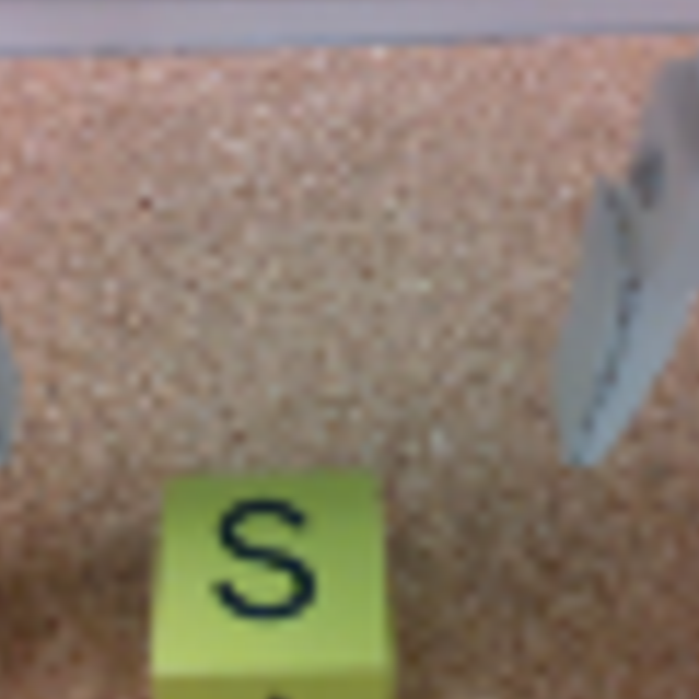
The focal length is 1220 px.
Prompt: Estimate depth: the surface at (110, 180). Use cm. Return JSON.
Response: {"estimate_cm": 29.1}

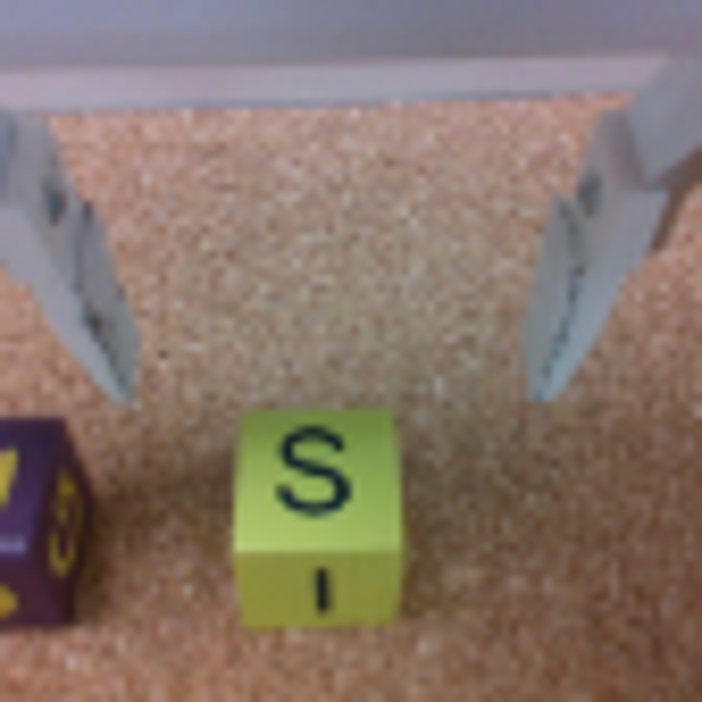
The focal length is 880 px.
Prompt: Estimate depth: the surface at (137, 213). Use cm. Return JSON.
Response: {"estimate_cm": 28.6}

